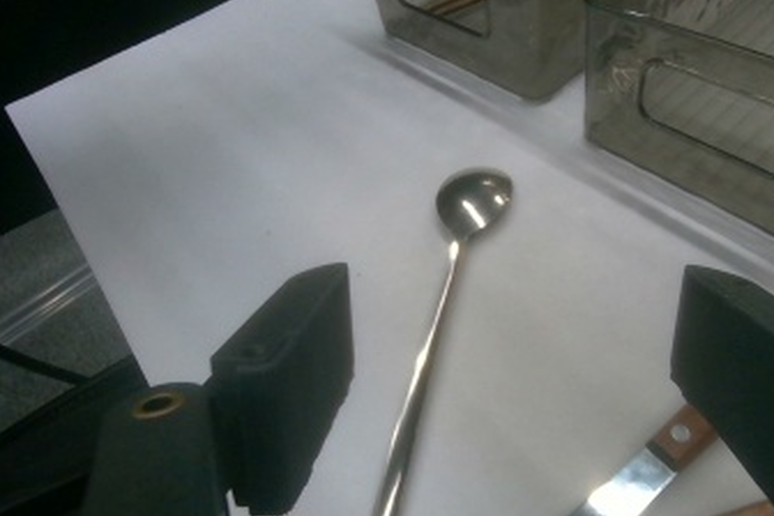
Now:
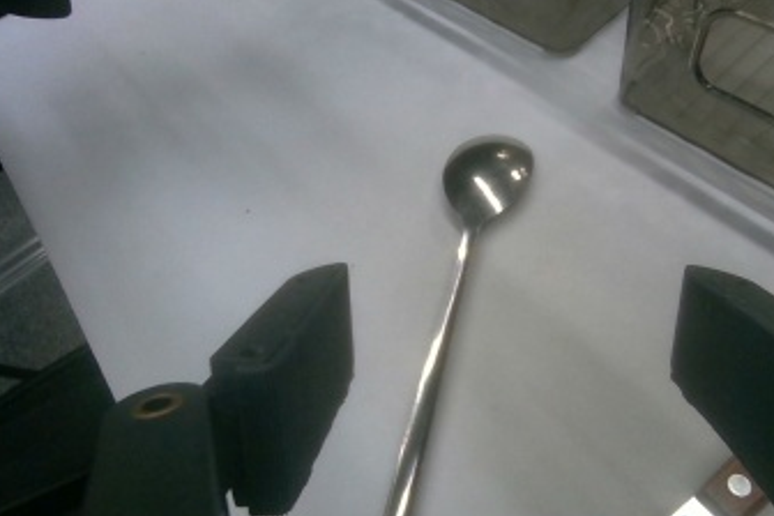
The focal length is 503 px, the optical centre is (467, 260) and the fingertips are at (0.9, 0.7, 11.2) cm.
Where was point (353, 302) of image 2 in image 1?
[353, 304]
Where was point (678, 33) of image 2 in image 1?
[625, 80]
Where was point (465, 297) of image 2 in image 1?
[454, 298]
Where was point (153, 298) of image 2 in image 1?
[185, 307]
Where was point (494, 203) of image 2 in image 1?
[477, 220]
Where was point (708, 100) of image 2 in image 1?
[656, 134]
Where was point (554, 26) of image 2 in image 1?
[529, 79]
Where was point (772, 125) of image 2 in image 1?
[711, 153]
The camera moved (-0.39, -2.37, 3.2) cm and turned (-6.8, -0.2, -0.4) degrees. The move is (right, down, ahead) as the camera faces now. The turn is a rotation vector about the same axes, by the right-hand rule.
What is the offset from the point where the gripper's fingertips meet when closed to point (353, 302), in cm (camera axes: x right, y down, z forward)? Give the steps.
Same point in image 1: (353, 304)
Lens distortion: small
With the camera's turn undone = (353, 304) rotated by (6.8, 0.2, 0.4) degrees = (355, 243)
Shift in y = 243 − 302 = -59 px
Pixels from centre = 243 − 260 = -17 px
Depth = (focal length × move down − pixels from centre × move ahead) ÷ shift = (503 × (-2.37) − (-17) × 3.2) ÷ (-59) = (-1192.11 − (-54.4)) ÷ (-59) = -1137.71 ÷ (-59) = 19.3 cm
Right of the camera = (x − centre x) × depth ÷ focal length = (353 − 467) × 19.3 ÷ 503 = -4.4 cm
Down from the camera = (y − centre y) × depth ÷ focal length = (302 − 260) × 19.3 ÷ 503 = 1.6 cm
From the fingertips = (right, down, depth) − fingertips = (-4.4, 1.6, 19.3) − (0.9, 0.7, 11.2) = (-5.3, 0.9, 8.1) cm
If I closed now, would that point be between the fingertips? no
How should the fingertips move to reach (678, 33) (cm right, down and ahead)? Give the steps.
Same point in image 1: (625, 80)
Lens distortion: small
With the camera's turn undone = (625, 80) rotated by (6.8, 0.2, 0.4) degrees = (637, 10)
Shift in x = 637 − 678 = -41 px
Pixels from centre = 637 − 467 = 170 px
Depth = (focal length × move right − pixels from centre × move ahead) ÷ shift = (503 × (-0.39) − 170 × 3.2) ÷ (-41) = (-196.17 − 544) ÷ (-41) = -740.17 ÷ (-41) = 18.1 cm
Right of the camera = (x − centre x) × depth ÷ focal length = (678 − 467) × 18.1 ÷ 503 = 7.6 cm
Down from the camera = (y − centre y) × depth ÷ focal length = (33 − 260) × 18.1 ÷ 503 = -8.2 cm
From the fingertips = (right, down, depth) − fingertips = (7.6, -8.2, 18.1) − (0.9, 0.7, 11.2) = (6.7, -8.9, 6.9) cm
If I closed now, would that point be between the fingertips? no
